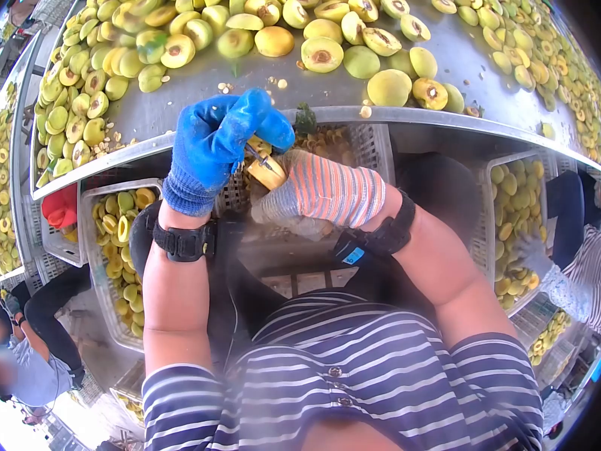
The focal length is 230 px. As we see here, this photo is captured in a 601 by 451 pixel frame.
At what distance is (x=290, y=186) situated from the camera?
0.20 m

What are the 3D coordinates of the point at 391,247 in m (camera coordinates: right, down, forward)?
(0.099, 0.024, 0.237)

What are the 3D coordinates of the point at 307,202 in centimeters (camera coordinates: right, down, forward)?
(0.6, -2.0, 20.1)

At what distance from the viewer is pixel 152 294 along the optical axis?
21.0 cm

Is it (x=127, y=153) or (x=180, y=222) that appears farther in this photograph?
(x=127, y=153)

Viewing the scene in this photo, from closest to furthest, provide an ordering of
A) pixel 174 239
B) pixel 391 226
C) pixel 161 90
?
pixel 174 239 < pixel 391 226 < pixel 161 90

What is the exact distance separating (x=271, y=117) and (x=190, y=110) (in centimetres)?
6.7

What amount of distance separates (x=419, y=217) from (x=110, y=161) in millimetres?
443

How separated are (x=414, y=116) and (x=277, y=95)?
0.649ft

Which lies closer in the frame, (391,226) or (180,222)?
(180,222)

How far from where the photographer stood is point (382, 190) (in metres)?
0.21

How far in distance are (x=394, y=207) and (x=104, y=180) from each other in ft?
2.52

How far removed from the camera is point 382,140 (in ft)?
1.32

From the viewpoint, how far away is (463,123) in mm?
253

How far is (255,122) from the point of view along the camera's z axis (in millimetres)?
147

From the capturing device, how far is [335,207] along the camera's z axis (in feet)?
0.68

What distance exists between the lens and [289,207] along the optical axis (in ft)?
0.68

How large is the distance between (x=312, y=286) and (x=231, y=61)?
68.9 centimetres

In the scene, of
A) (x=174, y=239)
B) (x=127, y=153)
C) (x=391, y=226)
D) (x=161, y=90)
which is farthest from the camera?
(x=161, y=90)

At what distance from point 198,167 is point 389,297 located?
33.5cm

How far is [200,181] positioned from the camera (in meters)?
0.18

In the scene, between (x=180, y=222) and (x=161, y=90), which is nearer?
(x=180, y=222)

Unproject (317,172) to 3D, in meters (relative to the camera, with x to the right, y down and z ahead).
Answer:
(0.016, -0.047, 0.204)
